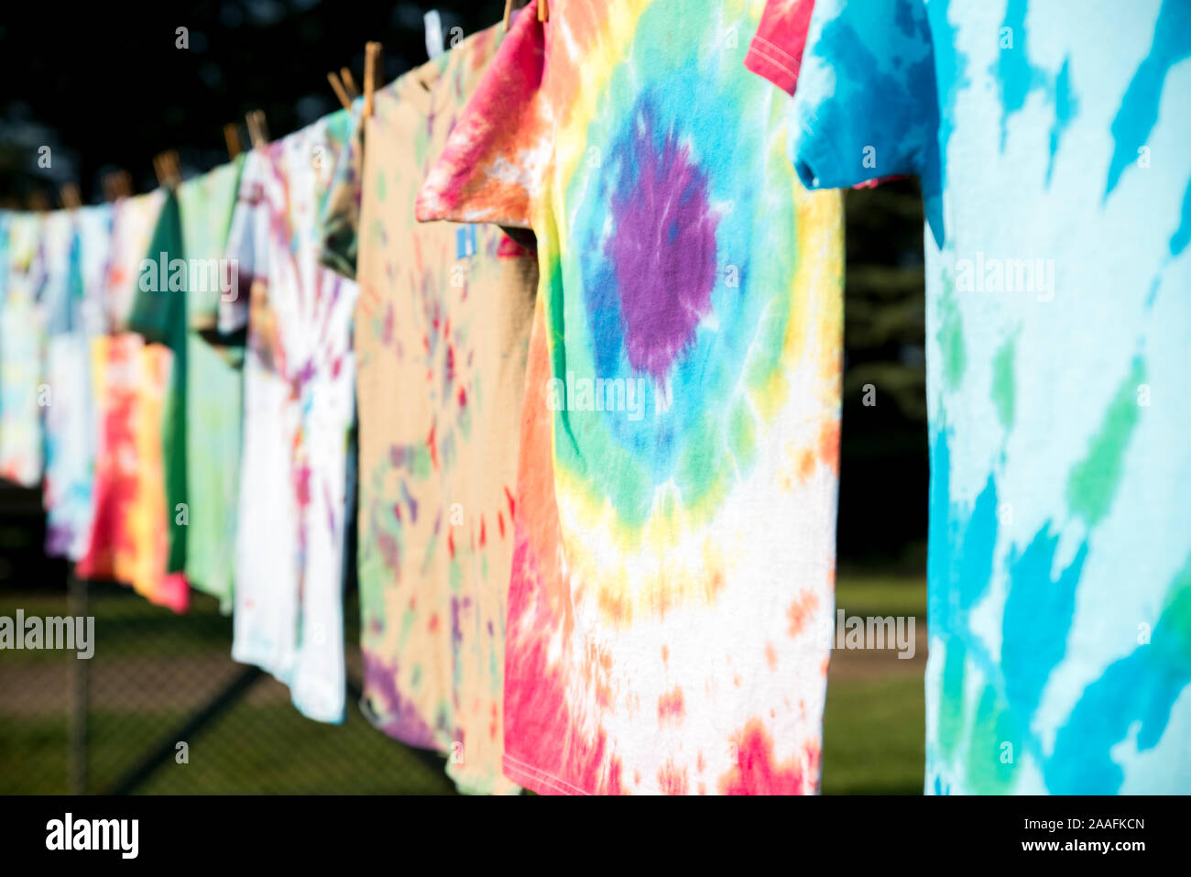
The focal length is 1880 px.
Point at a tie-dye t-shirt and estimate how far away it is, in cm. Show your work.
Pixel: (433, 432)
Edges: (428, 68), (464, 789)
Size in the image = √((464 − 428)² + (789 − 68)²) = 722 px
Real size ≈ 68.1 cm
Depth = focal length × real size / size in the image = 1880 × 68.1 / 722 = 177.3 cm
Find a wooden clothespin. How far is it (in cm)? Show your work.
Pixel: (370, 74)
Edges: (366, 117), (374, 43)
Size in the image = √((374 − 366)² + (117 − 43)²) = 74 px
Real size ≈ 7.4 cm
Depth = focal length × real size / size in the image = 1880 × 7.4 / 74 = 188.0 cm
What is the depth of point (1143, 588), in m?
1.169
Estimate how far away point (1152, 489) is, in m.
1.170
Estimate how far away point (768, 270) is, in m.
1.337
